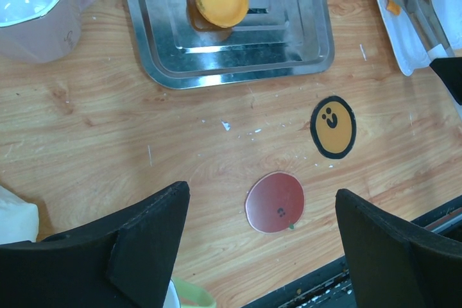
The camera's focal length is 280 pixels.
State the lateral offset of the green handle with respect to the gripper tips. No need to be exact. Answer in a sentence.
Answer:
Laterally, the green handle lies away from the gripper tips by 65 mm to the left.
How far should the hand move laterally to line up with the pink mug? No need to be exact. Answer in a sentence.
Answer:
The horizontal offset in the image from the tool tip to the pink mug is 147 mm to the left.
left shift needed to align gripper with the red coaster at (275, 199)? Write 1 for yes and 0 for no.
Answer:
0
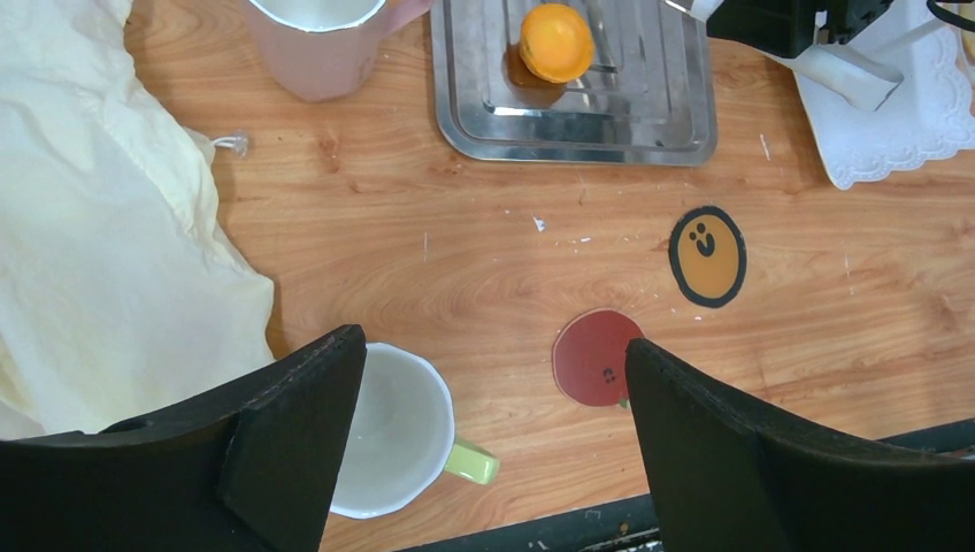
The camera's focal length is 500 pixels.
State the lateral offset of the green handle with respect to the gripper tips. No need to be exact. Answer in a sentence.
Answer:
Laterally, the green handle lies away from the gripper tips by 13 mm to the left.
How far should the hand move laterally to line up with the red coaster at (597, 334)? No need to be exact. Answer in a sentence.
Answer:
The horizontal offset in the image from the tool tip to the red coaster is 80 mm to the right.
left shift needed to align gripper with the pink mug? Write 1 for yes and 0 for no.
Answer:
1
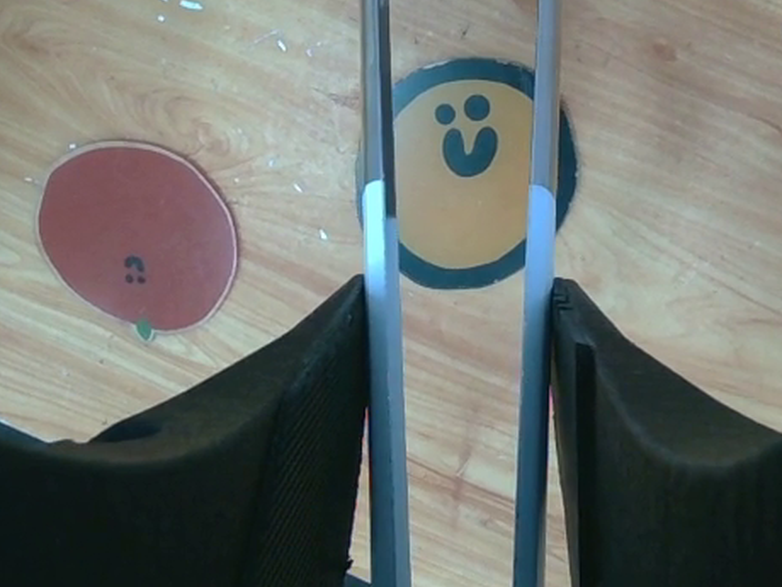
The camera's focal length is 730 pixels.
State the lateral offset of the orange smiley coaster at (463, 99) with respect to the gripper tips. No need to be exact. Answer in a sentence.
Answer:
Laterally, the orange smiley coaster at (463, 99) lies away from the gripper tips by 6 mm to the left.
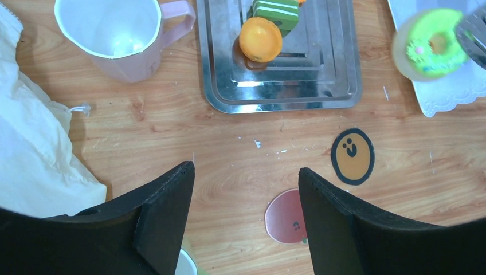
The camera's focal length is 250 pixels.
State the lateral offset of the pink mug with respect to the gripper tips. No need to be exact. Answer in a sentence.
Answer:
Laterally, the pink mug lies away from the gripper tips by 163 mm to the left.
